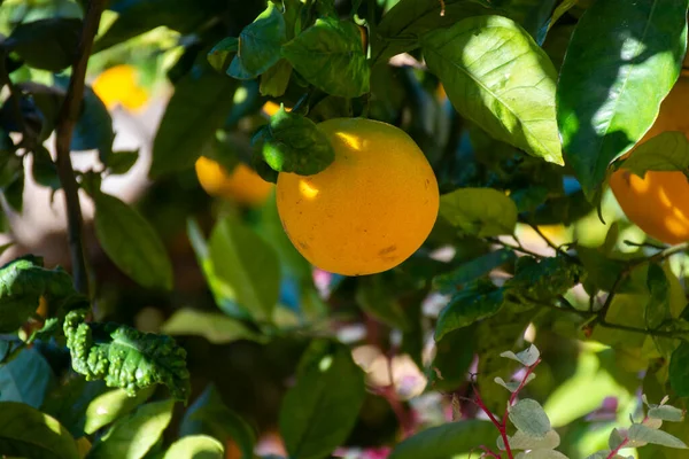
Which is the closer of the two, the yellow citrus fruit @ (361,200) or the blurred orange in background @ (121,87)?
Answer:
The yellow citrus fruit.
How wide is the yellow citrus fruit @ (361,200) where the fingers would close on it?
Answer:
~0.077 m.
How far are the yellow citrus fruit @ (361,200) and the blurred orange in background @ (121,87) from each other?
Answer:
~0.789 m.
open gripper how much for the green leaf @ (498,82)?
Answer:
~0.048 m.
